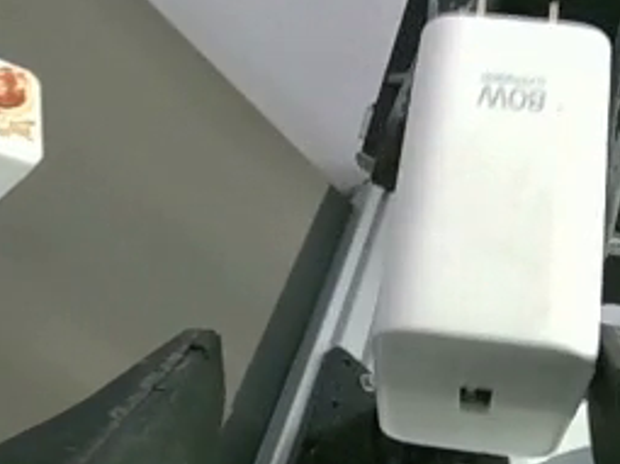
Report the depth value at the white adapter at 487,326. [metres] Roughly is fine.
0.13 m.
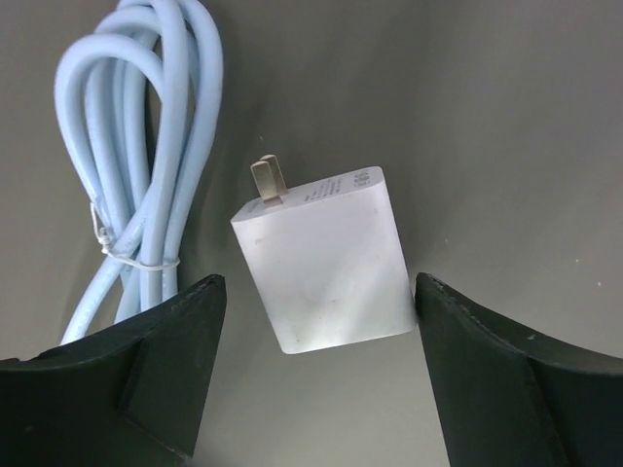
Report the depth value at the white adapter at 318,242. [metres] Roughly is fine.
0.12 m.
